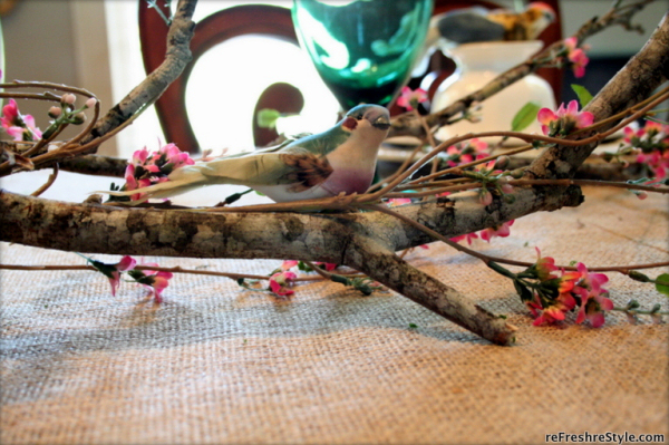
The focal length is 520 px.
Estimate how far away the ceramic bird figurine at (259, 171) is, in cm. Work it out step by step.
Endpoints: (132, 204), (389, 115)
Actual size: about 17.0 cm
Apparent size = sqrt((389 - 132)^2 + (204 - 115)^2) = 272 px
Distance from the camera = focal length * actual size / apparent size = 520 * 17.0 / 272 = 32.5 cm
